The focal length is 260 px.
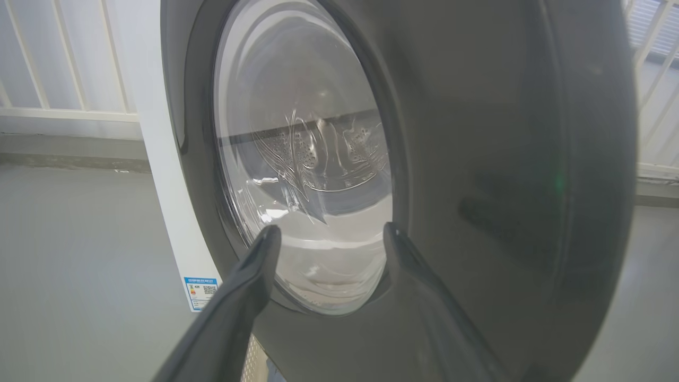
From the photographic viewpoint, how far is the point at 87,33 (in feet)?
2.961

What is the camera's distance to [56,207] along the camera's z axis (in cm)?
85.6

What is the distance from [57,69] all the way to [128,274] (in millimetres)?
905

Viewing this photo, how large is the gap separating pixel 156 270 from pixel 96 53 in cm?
87.7

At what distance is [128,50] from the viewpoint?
329mm

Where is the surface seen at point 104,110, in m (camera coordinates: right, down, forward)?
(-0.967, -0.314, 1.046)

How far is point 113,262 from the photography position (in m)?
0.692

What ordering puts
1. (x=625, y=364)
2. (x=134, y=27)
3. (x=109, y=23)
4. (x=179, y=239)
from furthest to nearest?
(x=109, y=23), (x=625, y=364), (x=179, y=239), (x=134, y=27)

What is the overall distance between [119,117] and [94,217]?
18.21 inches

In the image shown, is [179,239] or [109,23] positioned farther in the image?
[109,23]

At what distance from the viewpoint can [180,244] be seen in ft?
1.590

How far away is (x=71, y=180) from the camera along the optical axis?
1.019m

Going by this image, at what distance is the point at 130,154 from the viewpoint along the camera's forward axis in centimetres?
114.0

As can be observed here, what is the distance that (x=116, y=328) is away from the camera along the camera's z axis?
1.768 feet

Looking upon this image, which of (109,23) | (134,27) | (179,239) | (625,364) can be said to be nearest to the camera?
(134,27)

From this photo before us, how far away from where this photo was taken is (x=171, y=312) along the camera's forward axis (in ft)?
1.927

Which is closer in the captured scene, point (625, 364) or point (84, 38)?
point (625, 364)

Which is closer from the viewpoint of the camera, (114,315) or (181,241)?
(181,241)

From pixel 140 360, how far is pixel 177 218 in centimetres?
30.1

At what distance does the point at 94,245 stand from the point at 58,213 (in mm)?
261

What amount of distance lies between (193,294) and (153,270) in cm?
23.5

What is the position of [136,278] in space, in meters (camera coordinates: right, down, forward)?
(-0.518, 0.238, 0.658)

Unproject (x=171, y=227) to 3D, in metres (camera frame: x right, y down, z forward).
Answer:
(-0.300, 0.074, 0.467)
